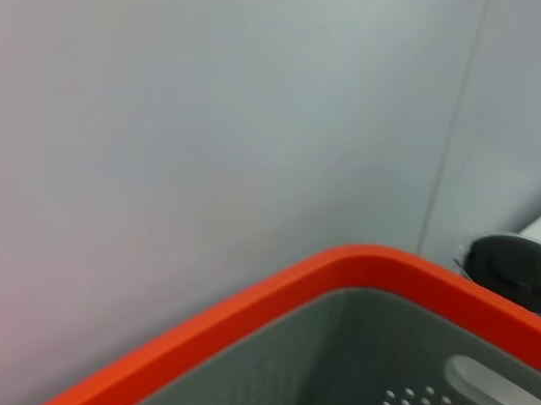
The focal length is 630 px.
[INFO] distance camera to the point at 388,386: 14.6 in
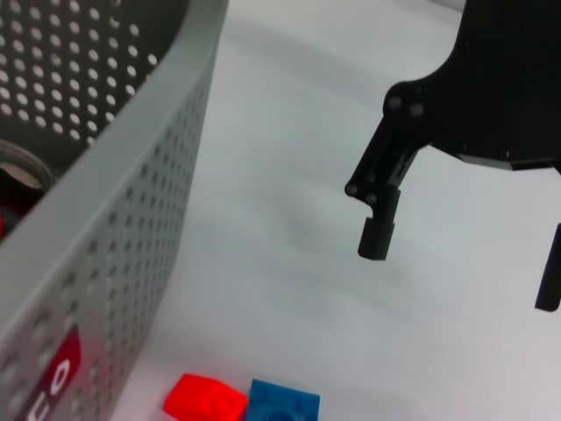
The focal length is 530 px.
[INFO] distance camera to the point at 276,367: 10.3 in
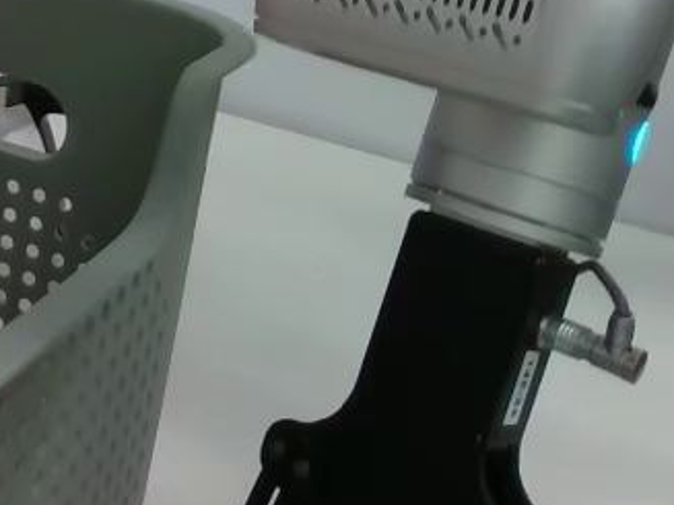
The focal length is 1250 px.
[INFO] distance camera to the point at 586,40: 10.9 in
